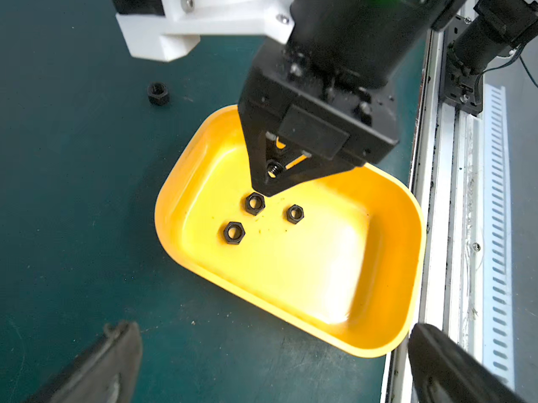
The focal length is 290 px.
How should the gripper move laterally to back off from the lone nut located at x=158, y=94: to the right or to the left?
=> right
Horizontal position check: is the lone nut located at x=158, y=94 right or left of the black nut located at x=274, y=169 in the image?
=> left
Relative to the lone nut located at x=158, y=94, is the black nut located at x=274, y=169 closer to or farther from the camera?
=> closer
